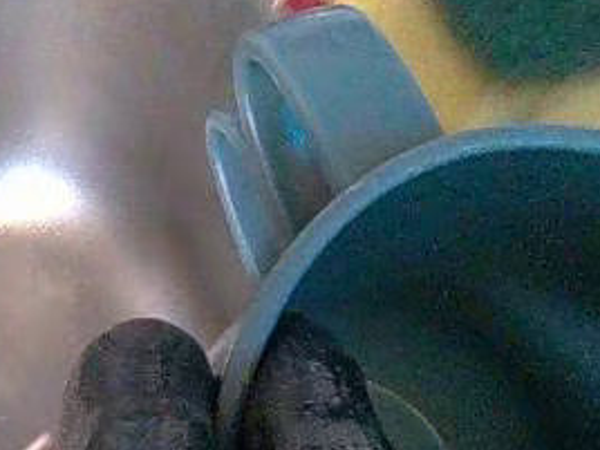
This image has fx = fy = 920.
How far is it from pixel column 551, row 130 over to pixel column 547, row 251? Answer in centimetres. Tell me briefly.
2.1 centimeters or so.
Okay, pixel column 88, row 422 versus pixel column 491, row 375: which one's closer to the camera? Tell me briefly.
Pixel column 88, row 422 is the nearer one.
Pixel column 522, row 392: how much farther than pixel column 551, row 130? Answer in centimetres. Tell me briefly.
Close to 3.9 centimeters.
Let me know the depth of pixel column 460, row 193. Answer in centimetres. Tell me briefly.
Around 9.3 centimeters.
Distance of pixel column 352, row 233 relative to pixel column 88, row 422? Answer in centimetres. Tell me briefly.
Roughly 3.5 centimeters.
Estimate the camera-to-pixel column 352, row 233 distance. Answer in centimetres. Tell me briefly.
Estimated at 9.1 centimeters.
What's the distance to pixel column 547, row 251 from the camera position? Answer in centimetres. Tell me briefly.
Its depth is about 10.2 centimeters.
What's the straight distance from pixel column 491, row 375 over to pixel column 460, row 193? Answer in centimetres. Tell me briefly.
4.2 centimeters
